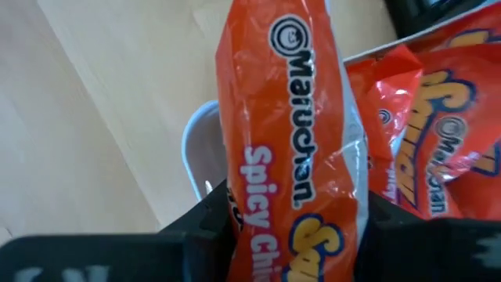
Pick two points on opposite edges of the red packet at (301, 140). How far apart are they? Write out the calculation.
True size ≈ 3.6 cm
Opposite edges: (224, 144), (363, 137)
Size in pixels = √((363 − 224)² + (144 − 137)²) = 139 px
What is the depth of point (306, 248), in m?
0.063
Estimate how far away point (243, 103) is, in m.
0.061
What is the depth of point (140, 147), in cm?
18.9
